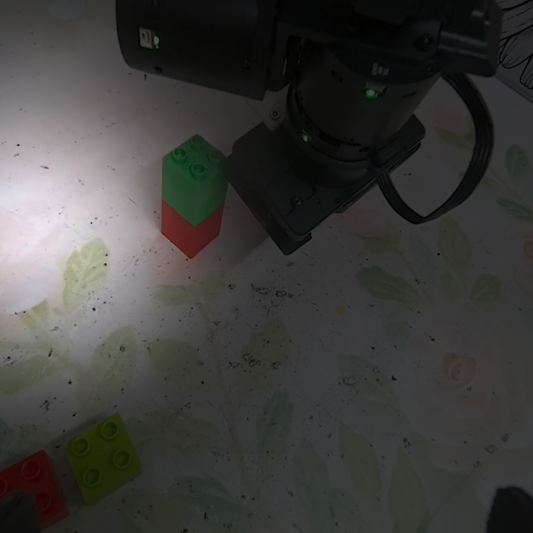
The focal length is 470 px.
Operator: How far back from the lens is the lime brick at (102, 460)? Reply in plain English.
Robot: Its depth is about 0.243 m.
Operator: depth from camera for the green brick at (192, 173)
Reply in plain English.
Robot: Close to 0.288 m.
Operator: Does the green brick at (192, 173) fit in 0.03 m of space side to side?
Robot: Nope
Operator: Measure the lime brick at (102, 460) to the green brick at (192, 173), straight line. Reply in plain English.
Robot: It comes to 0.159 m.
